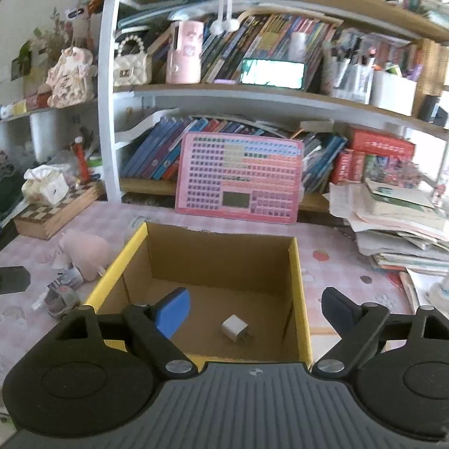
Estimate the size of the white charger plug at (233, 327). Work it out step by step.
Real size ≈ 3.3 cm
Edges: (224, 320), (243, 335)
Apparent size = √((243 - 224)² + (335 - 320)²) = 24 px
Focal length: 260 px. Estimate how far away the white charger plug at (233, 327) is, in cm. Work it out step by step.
Distance = focal length · real size / apparent size = 260 · 3.3 / 24 = 35.8 cm
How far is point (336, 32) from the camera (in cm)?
50.0
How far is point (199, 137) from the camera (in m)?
0.635
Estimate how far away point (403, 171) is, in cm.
65.3
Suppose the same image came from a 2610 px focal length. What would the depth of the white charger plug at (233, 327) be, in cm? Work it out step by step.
Distance = focal length · real size / apparent size = 2610 · 3.3 / 24 = 358.9 cm
